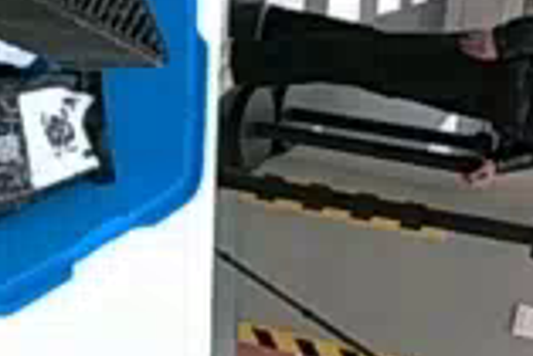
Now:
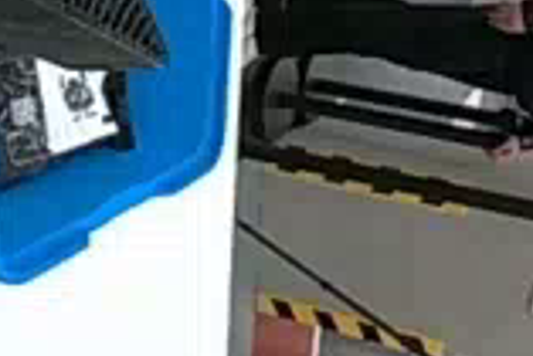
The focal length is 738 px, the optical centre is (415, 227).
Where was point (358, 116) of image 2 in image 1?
[334, 144]
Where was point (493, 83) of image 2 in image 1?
[468, 108]
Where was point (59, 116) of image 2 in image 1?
[41, 152]
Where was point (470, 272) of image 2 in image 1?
[450, 296]
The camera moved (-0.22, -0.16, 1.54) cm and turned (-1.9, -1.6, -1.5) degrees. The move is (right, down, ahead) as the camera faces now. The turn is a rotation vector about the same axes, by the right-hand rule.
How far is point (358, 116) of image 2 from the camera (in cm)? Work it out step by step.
Match in image 1: (334, 144)
Lens distortion: small
Corrected for the turn = (334, 144) rotated by (1.9, 1.6, 1.5) degrees = (357, 118)
Shift in y = 118 - 116 = 2 px, too small to triangulate
Depth ~ 270.5 cm
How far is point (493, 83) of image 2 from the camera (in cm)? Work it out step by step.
Match in image 1: (468, 108)
Lens distortion: small
Corrected for the turn = (468, 108) rotated by (1.9, 1.6, 1.5) degrees = (493, 84)
Shift in y = 84 - 83 = 1 px, too small to triangulate
Depth ~ 242.0 cm
